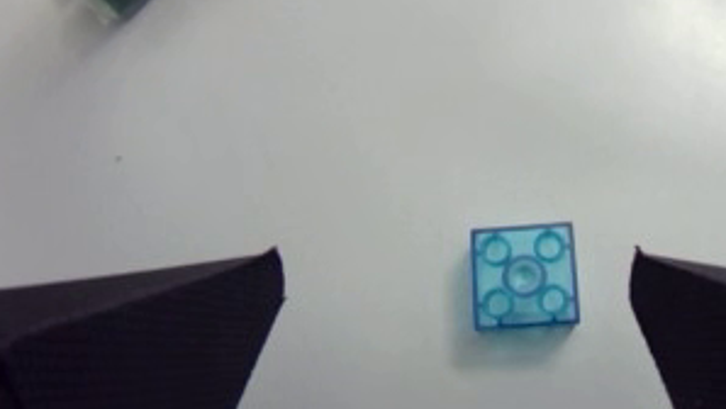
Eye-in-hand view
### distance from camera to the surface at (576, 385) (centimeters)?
roughly 16.2 cm

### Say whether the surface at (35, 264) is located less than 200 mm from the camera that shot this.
no

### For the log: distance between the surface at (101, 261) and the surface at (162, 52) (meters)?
roughly 0.102 m

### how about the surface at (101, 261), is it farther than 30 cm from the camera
no

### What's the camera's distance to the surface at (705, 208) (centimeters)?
roughly 16.2 cm

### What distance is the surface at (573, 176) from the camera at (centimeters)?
roughly 17.9 cm

